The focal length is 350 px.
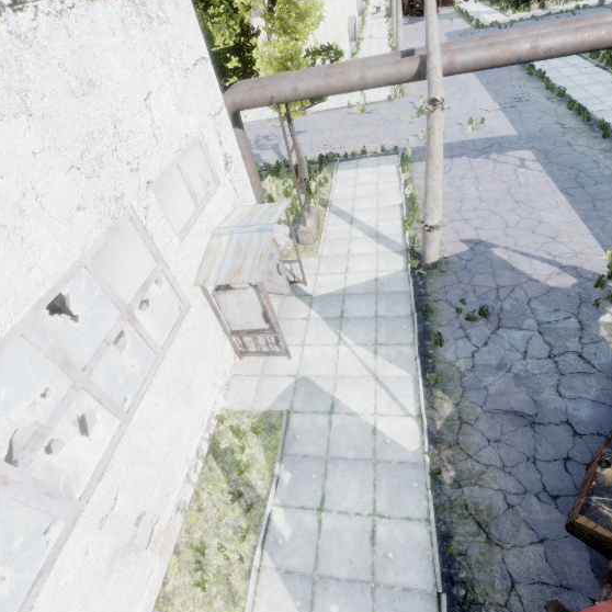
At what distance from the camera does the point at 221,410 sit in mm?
8914

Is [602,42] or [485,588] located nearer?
[485,588]

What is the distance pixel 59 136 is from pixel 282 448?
269 inches

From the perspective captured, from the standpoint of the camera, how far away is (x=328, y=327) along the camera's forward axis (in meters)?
10.1

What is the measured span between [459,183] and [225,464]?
13323 mm

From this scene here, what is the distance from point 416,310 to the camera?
9.90 meters

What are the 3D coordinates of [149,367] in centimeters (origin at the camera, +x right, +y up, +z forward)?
(-287, -113, 655)

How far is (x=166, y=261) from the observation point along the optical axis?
691 cm

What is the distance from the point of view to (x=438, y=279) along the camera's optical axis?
10.6 metres

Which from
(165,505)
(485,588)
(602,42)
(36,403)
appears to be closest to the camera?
(485,588)

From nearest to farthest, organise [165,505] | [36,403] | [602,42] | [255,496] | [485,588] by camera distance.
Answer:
[485,588] < [165,505] < [255,496] < [602,42] < [36,403]

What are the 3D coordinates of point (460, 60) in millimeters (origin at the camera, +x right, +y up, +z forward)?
(3860, 6132, 8505)

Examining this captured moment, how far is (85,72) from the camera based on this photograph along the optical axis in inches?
202

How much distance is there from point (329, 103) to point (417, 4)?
37809 millimetres

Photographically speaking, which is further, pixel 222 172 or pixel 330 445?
pixel 222 172

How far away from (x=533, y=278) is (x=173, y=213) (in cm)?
1158

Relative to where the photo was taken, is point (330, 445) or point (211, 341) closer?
point (330, 445)

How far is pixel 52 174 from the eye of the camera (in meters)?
4.63

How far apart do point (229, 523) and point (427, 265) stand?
8556mm

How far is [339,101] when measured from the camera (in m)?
25.2

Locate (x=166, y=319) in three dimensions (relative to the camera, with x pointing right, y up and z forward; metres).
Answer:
(-4.58, -0.44, 11.64)

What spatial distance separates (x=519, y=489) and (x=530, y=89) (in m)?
22.8

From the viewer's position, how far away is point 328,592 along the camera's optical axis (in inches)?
237
